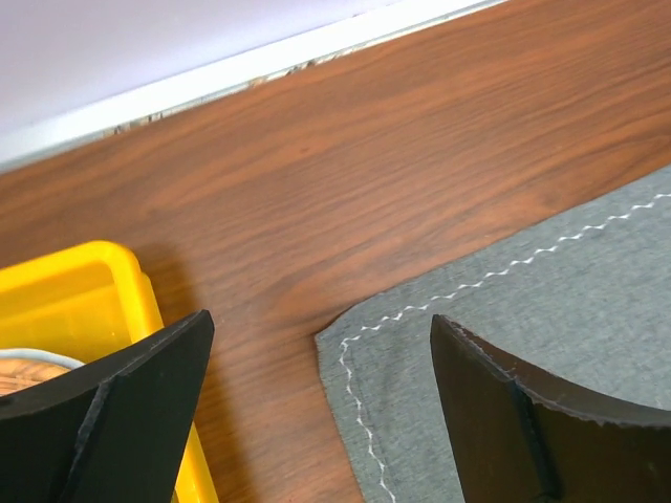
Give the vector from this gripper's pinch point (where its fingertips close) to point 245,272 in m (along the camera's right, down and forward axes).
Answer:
(-0.060, -0.012, 0.140)

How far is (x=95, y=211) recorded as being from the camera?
0.284 m

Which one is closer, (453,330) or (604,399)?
(604,399)

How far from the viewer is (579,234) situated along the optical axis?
308 millimetres

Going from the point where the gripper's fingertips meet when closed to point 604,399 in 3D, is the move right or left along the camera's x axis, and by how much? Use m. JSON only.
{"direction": "right", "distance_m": 0.058}

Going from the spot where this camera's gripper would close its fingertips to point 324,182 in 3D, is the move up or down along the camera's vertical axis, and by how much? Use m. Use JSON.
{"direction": "up", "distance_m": 0.077}

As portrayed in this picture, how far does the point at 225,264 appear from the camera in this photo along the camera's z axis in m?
0.287

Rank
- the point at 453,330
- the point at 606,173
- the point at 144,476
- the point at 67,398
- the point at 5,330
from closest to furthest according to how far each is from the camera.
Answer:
the point at 67,398 → the point at 144,476 → the point at 453,330 → the point at 5,330 → the point at 606,173

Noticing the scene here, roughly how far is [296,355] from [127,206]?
15.8 cm

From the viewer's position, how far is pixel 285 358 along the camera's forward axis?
0.934 ft

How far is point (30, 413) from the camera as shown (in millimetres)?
63

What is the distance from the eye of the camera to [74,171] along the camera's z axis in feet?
0.938

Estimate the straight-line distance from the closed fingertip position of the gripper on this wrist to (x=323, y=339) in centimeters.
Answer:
14.1

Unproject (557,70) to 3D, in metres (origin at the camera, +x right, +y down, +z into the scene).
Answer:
(0.170, -0.145, 0.319)

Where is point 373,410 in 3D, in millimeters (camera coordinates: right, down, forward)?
(22, 109, 286)

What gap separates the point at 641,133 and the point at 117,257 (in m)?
0.385

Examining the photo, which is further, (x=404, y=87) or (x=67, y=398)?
(x=404, y=87)

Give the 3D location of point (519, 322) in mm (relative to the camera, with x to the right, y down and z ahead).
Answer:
(130, 49, 299)

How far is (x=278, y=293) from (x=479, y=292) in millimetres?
146

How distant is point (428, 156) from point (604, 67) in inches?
6.49

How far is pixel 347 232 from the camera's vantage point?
0.295 meters

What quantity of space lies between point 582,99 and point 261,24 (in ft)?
0.825

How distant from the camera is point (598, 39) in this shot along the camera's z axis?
1.064 ft

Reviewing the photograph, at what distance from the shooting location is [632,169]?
316mm

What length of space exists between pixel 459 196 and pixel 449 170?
2.1cm

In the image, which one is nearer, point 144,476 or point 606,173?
point 144,476

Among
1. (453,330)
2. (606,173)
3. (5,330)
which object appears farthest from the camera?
(606,173)
